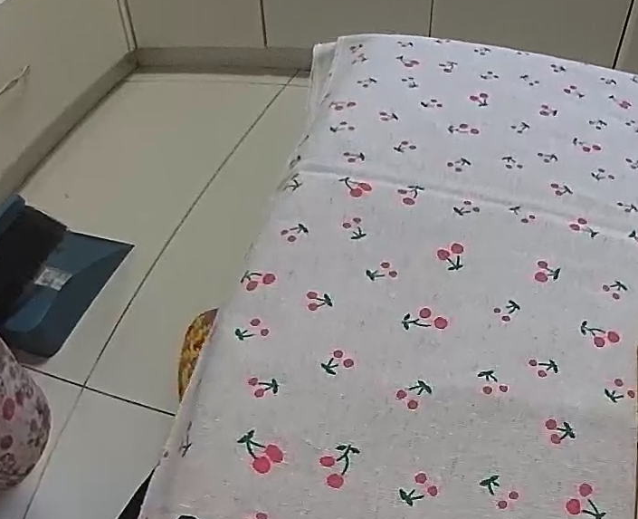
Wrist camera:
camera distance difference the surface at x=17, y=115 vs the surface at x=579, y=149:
705 mm
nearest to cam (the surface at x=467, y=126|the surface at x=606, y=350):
the surface at x=606, y=350
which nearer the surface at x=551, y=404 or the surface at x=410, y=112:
the surface at x=551, y=404
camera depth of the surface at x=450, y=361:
224 mm
